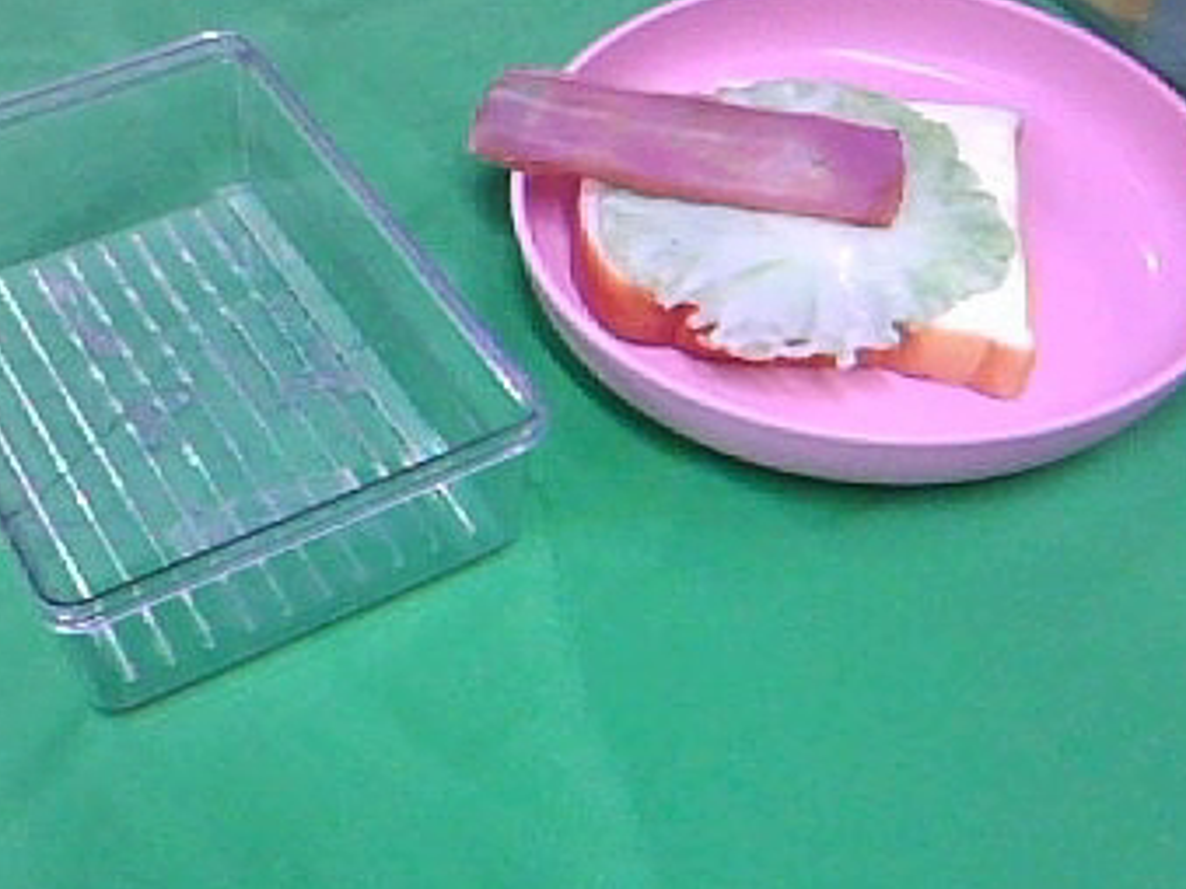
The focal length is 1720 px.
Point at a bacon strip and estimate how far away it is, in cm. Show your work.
Location: (544, 120)
Endpoints: (477, 112), (902, 181)
Apparent size = √((902 − 477)² + (181 − 112)²) = 431 px
Real size ≈ 12.5 cm
Depth = focal length × real size / apparent size = 1720 × 12.5 / 431 = 49.9 cm
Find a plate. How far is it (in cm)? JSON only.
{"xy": [1135, 201], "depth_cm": 52.6}
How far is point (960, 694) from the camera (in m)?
0.431
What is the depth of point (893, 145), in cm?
50.5
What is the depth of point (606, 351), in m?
0.470
